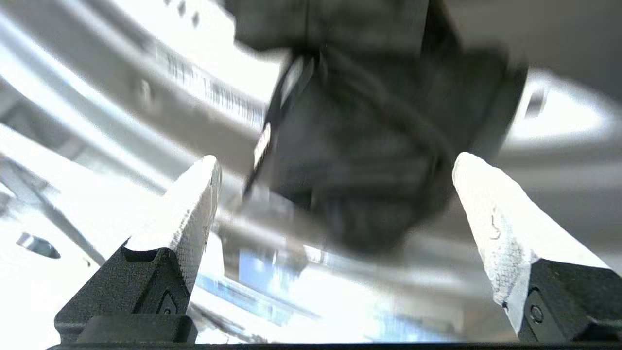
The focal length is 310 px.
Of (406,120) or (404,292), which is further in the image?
(404,292)

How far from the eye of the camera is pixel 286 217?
8.56 inches

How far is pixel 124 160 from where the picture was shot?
0.22 m

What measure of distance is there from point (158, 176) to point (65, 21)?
0.333 ft

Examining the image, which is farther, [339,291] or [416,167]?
[339,291]

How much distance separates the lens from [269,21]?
0.17 m

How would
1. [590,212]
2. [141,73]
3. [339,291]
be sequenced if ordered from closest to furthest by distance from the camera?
[590,212], [141,73], [339,291]

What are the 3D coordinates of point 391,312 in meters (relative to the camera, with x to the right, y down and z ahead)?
(0.060, 0.104, 0.240)

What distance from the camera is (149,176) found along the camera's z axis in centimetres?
22.0

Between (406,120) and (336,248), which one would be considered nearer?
(406,120)

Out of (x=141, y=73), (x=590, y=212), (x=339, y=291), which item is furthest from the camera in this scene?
(x=339, y=291)

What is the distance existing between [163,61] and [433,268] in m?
0.19

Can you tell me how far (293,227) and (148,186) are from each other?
0.11 meters

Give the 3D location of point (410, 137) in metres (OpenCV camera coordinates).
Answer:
(0.050, -0.019, 0.162)

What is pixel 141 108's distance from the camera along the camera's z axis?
0.20 meters

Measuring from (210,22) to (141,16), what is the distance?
3.5cm

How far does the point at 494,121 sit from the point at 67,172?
0.31 m

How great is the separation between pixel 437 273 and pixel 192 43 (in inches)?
7.50

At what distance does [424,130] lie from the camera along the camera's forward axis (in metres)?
0.16

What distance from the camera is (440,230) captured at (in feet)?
0.61

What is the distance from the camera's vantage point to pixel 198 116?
190 mm

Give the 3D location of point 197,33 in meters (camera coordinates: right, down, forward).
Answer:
(-0.062, -0.077, 0.171)

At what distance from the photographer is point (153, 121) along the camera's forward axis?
209 millimetres
